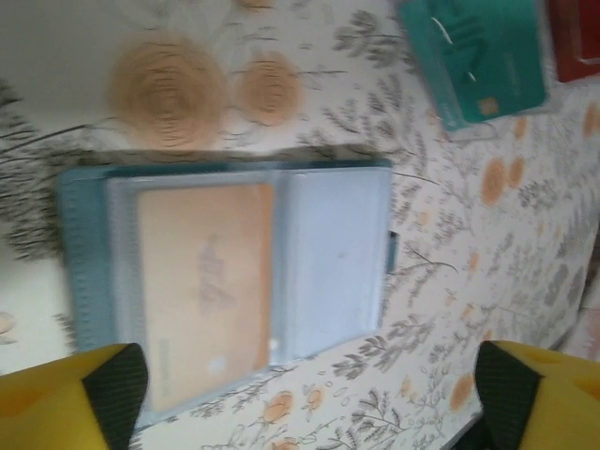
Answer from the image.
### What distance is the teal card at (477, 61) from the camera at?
0.193 m

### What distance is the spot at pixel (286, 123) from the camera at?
0.161 m

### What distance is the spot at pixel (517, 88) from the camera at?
0.199 m

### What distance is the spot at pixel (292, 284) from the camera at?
0.170 m

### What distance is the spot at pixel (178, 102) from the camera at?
0.131 m

